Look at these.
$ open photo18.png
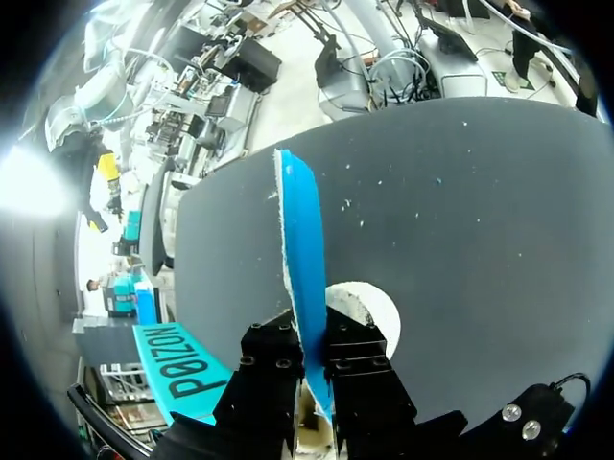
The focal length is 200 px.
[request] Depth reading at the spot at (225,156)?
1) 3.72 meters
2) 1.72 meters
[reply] 2)
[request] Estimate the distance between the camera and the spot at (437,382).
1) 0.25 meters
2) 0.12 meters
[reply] 2)
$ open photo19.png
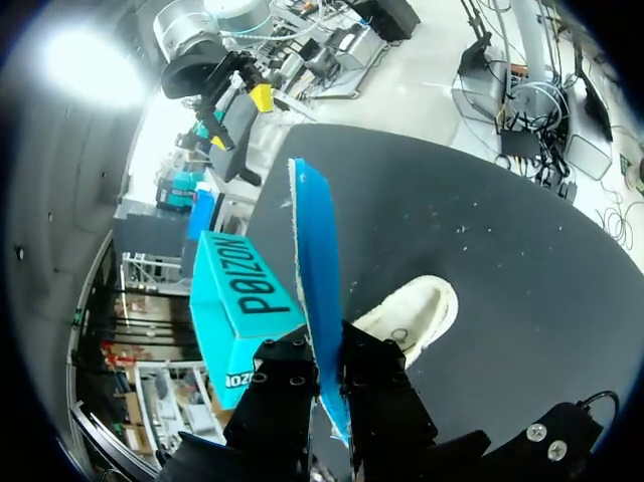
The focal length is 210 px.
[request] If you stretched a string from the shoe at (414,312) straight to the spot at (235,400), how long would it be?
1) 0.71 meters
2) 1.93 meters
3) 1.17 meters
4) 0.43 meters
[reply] 4)
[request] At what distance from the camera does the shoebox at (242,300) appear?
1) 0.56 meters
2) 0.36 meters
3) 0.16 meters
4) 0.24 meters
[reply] 2)
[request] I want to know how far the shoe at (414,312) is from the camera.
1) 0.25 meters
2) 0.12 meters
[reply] 1)
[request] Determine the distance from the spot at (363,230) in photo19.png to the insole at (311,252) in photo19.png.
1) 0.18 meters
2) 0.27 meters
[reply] 2)
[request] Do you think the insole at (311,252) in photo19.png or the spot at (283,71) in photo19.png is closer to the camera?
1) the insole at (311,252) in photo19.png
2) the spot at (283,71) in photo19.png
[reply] 1)
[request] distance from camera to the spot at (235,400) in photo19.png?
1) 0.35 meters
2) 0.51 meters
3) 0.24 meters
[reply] 1)
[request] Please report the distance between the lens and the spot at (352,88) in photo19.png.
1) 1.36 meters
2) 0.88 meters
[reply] 1)
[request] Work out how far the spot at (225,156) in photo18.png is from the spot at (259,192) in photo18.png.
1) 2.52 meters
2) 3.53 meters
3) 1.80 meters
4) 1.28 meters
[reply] 3)
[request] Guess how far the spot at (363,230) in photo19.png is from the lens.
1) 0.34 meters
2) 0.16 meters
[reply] 1)
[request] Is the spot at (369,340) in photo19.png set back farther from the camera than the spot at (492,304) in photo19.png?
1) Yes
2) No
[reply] 2)
